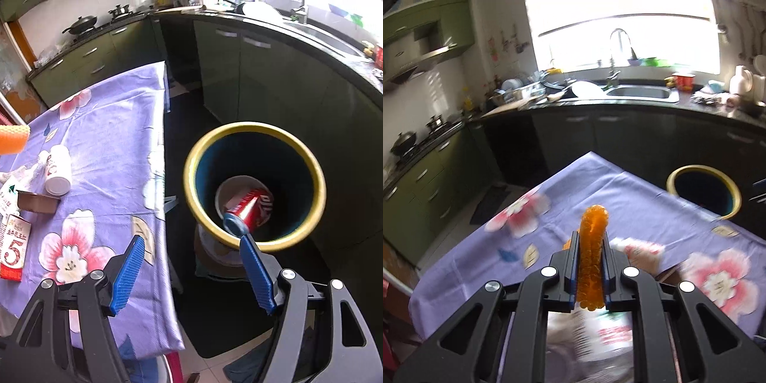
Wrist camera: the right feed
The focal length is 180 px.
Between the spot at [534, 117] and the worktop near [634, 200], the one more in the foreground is the worktop near [634, 200].
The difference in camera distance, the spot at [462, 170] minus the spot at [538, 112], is 533 mm.
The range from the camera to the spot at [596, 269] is 91 mm.
